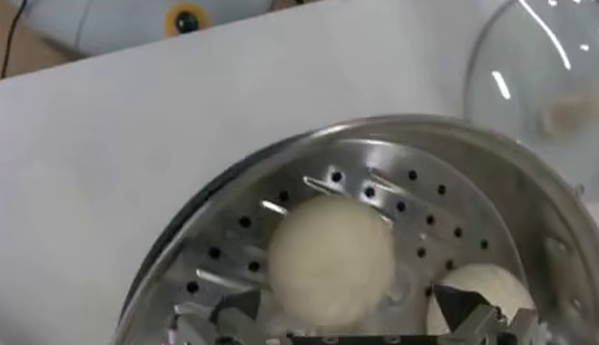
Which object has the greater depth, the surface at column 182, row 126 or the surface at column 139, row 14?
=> the surface at column 139, row 14
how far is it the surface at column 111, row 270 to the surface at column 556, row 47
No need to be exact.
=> about 542 millimeters
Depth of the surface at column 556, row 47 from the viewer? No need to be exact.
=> about 502 millimeters
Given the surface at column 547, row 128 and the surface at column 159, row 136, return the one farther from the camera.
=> the surface at column 547, row 128
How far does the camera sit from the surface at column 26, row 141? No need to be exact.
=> about 363 millimeters
